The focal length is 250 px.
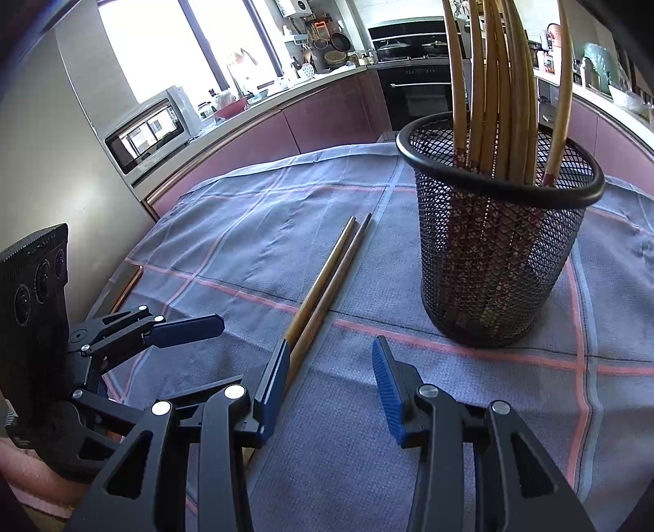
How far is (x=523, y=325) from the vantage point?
0.324 feet

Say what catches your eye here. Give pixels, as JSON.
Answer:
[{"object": "mesh holder", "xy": [497, 262]}]

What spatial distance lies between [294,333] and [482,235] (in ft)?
0.393

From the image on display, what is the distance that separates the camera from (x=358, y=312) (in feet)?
0.509

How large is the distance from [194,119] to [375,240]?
99.6cm

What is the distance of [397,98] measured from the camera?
170.1cm

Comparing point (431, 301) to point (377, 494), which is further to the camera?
point (431, 301)

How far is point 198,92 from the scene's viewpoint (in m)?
1.087

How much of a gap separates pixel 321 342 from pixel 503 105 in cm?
16.8

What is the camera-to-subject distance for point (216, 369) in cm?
15.8

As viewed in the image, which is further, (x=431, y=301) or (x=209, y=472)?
(x=431, y=301)

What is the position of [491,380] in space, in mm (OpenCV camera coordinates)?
(82, 49, 100)

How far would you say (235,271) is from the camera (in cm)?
22.1

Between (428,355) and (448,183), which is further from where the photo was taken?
(428,355)

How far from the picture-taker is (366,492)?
0.284 feet

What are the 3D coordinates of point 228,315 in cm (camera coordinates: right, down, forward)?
(-8.0, 2.6, 18.9)

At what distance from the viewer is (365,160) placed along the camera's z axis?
27.3cm
